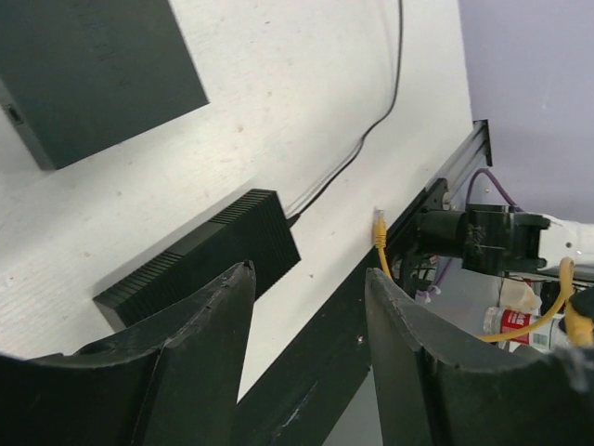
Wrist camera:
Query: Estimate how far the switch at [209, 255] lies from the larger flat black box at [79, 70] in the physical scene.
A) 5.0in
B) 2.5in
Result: A
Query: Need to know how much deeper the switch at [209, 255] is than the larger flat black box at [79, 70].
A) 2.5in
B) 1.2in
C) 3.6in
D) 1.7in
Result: A
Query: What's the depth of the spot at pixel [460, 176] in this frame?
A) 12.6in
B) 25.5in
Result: B
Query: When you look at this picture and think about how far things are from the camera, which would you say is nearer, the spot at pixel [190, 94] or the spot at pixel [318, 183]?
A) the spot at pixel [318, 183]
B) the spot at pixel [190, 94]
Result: B
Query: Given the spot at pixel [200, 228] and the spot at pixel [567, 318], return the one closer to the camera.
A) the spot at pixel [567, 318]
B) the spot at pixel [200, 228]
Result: A
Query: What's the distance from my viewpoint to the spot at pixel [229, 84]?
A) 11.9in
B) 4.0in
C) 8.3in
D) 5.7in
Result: A
